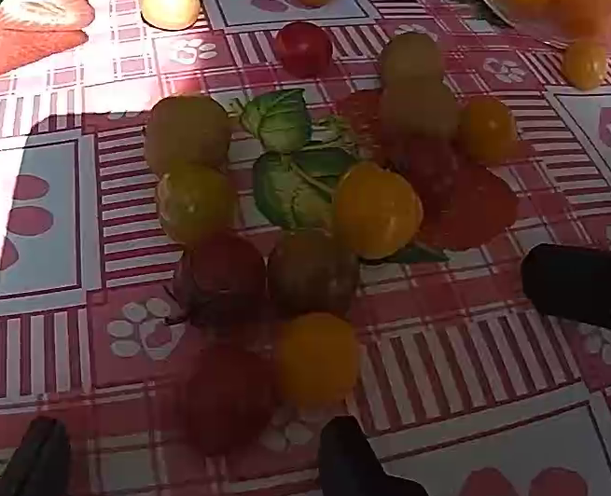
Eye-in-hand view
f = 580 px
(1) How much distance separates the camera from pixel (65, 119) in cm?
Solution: around 18.5 centimetres
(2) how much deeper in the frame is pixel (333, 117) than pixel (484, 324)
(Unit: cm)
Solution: around 4.5 centimetres
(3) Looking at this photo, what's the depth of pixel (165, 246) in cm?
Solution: around 15.5 centimetres
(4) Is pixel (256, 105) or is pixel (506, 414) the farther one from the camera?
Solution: pixel (256, 105)
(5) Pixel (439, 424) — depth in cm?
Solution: around 13.1 centimetres
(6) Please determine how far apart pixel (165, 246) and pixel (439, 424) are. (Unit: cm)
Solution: around 8.6 centimetres
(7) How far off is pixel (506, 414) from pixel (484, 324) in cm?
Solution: around 2.6 centimetres
